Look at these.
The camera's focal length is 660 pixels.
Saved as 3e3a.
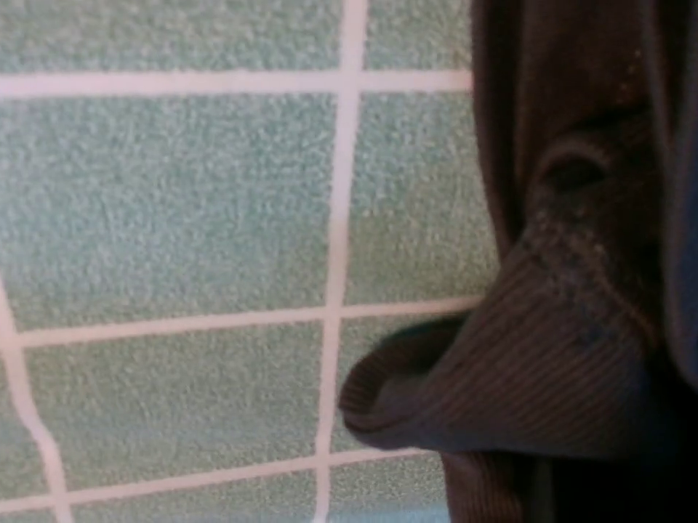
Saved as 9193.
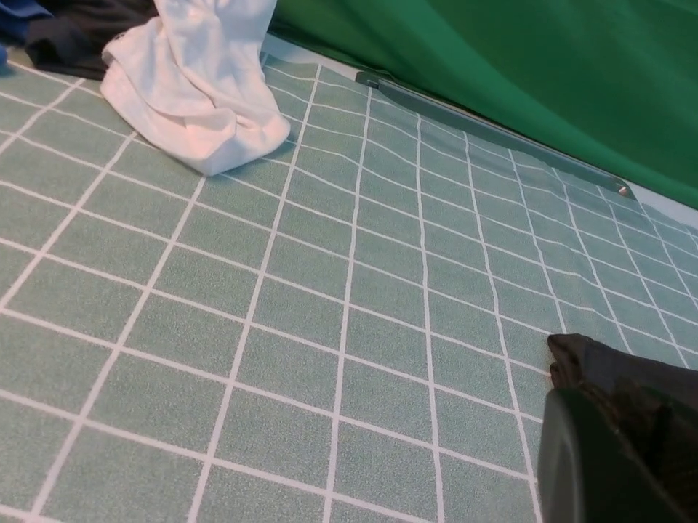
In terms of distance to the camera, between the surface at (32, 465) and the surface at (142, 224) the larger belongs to the surface at (142, 224).
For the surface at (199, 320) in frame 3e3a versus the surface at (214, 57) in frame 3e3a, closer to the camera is the surface at (214, 57) in frame 3e3a.
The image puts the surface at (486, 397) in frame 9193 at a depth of 34.1 cm.
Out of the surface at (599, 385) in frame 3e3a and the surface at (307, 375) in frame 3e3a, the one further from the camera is the surface at (307, 375) in frame 3e3a.
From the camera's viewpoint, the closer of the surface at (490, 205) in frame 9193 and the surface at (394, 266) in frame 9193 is the surface at (394, 266) in frame 9193.
